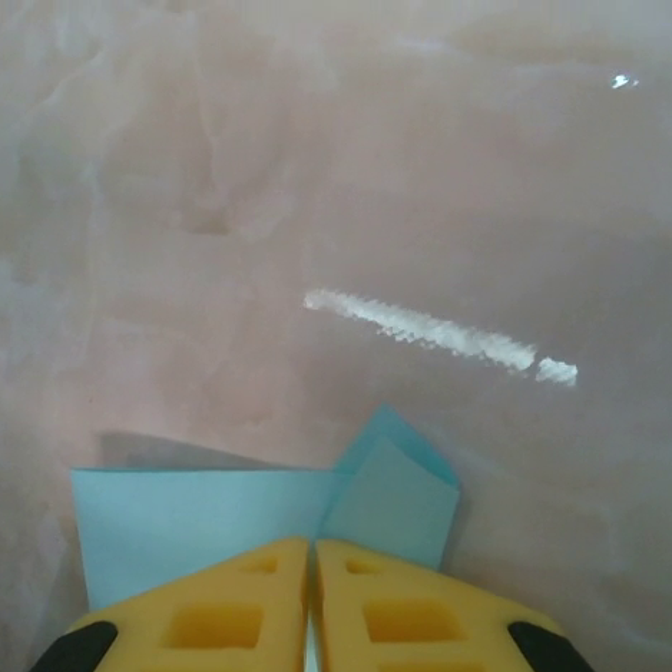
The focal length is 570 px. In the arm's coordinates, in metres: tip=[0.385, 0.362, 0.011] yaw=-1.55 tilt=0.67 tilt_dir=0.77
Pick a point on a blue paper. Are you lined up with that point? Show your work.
Blue paper: pixel (184, 525)
Where the gripper would land if it went straight down: (321, 560)
Offset right in the image ≈ -0.029 m
Offset up in the image ≈ 0.003 m
Image right, in the arm's axes = (cos(yaw), sin(yaw)) = (cos(-1.55), sin(-1.55)) = (0.021, -1.000)
Image up, in the arm's axes = (-sin(yaw), cos(yaw)) = (1.000, 0.021)
Move = offset right × image right + offset up × image up = -0.029 × (0.021, -1.000) + 0.003 × (1.000, 0.021) = (0.002, 0.029) m
New position = tip + move = (0.385, 0.362) + (0.002, 0.029) = (0.387, 0.391) m
Length of the move = √(0.002² + 0.029²) = 0.029 m
Lined up (within 0.02 m)? 0.029 ≥ 0.02, so no
